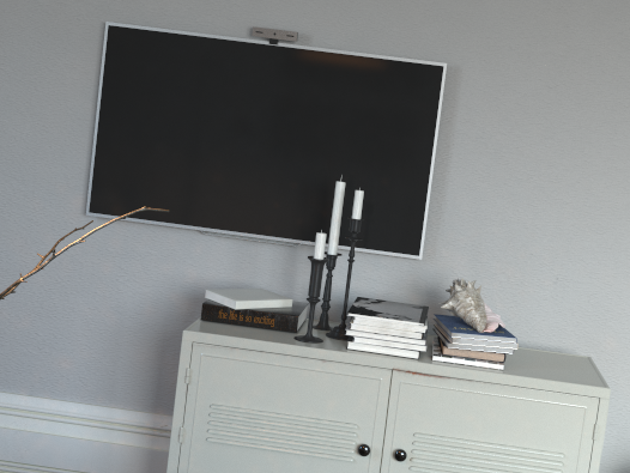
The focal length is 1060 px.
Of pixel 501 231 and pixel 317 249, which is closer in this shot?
pixel 317 249

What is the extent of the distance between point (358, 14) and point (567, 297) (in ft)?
3.57

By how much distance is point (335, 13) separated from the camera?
326cm

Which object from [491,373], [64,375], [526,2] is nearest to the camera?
[491,373]

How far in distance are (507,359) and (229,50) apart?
4.13 ft

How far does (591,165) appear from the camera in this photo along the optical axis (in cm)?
322

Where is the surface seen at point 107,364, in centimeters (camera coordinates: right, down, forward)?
(-66, 41, 347)

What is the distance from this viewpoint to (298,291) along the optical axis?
3370 millimetres

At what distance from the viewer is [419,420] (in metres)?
2.84

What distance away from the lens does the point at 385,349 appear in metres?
2.87

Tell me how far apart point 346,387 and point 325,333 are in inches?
9.7

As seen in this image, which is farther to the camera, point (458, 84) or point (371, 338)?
point (458, 84)

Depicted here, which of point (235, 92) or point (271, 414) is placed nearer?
point (271, 414)

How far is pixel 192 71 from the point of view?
10.8ft

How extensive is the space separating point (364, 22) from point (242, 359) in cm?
111

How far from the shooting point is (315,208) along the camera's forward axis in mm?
3296

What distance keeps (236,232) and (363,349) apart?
2.18 ft

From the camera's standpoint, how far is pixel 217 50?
328 centimetres

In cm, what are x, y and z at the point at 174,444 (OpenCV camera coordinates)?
(-38, 56, 293)

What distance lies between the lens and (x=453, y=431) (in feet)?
9.29

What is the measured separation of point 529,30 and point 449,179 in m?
0.52

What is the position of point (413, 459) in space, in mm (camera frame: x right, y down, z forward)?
(265, 593, 2845)

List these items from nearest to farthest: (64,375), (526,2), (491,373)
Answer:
(491,373) < (526,2) < (64,375)
